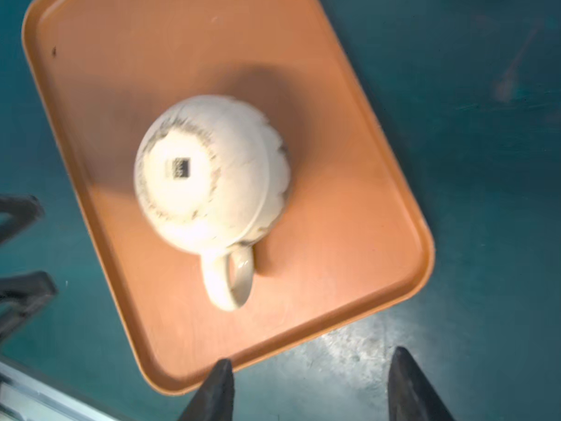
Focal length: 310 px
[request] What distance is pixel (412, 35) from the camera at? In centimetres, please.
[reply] 22.3 centimetres
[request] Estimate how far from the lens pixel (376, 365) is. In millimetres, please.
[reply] 241 millimetres
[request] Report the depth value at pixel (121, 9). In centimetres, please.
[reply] 29.3 centimetres
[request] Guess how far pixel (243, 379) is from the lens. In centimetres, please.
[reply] 27.4 centimetres
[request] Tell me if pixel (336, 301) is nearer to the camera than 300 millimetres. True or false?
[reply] True
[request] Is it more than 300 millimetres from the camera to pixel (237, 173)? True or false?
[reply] False
